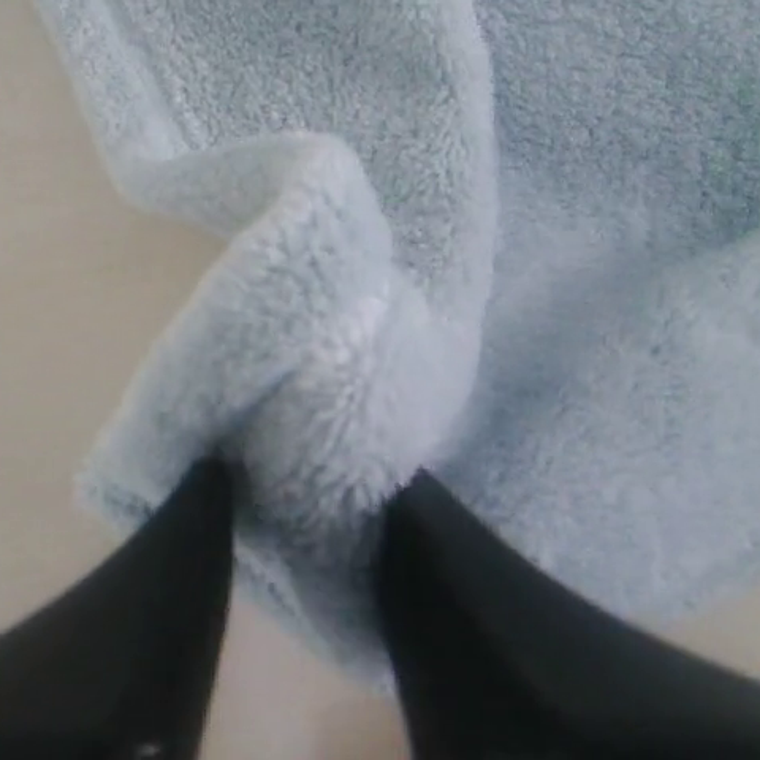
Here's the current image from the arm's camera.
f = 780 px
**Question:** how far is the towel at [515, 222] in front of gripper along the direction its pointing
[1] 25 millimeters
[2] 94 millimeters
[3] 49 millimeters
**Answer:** 2

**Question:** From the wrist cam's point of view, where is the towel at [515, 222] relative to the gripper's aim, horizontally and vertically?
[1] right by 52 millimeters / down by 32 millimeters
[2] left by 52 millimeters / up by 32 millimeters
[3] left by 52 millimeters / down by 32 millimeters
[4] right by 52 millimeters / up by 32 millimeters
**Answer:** 4

